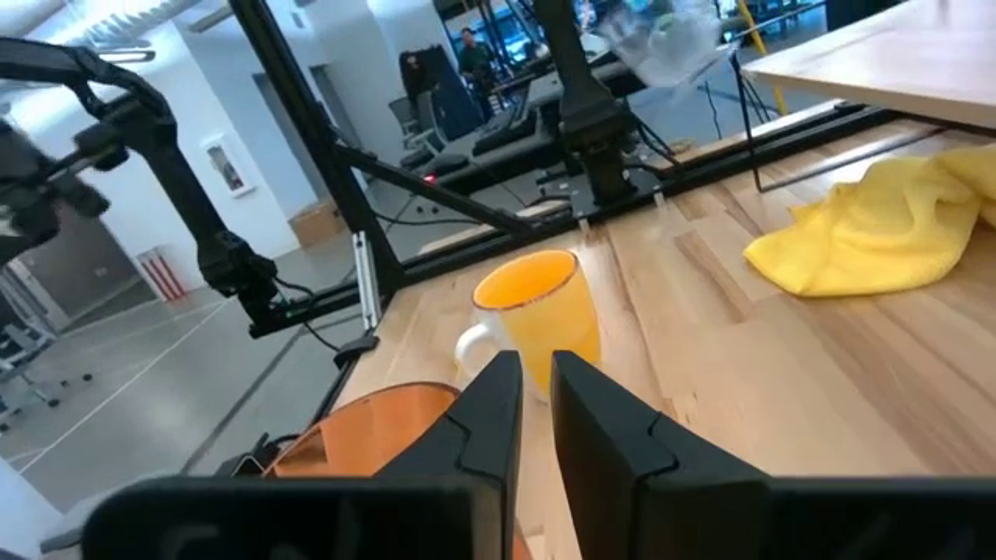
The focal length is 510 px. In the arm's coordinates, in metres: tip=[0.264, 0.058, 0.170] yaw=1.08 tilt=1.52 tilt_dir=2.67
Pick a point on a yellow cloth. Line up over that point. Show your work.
Yellow cloth: at (872, 234)
Where the gripper would land: below the picture
Offset right in the picture ≈ 0.256 m
Offset up in the picture ≈ 0.300 m
Picture right, in the arm's axes = (cos(yaw), sin(yaw)) = (cos(1.08), sin(1.08)) = (0.471, 0.882)
Picture up, in the arm's axes = (-sin(yaw), cos(yaw)) = (-0.882, 0.471)
Move = offset right × picture right + offset up × picture up = 0.256 × (0.471, 0.882) + 0.300 × (-0.882, 0.471) = (-0.144, 0.367) m
Target = tip + move = (0.264, 0.058) + (-0.144, 0.367) = (0.120, 0.425) m
Distance to move = √((-0.144)² + 0.367²) = 0.394 m
Lined up to begin with (within 0.02 m)? 0.394 ≥ 0.02, so no
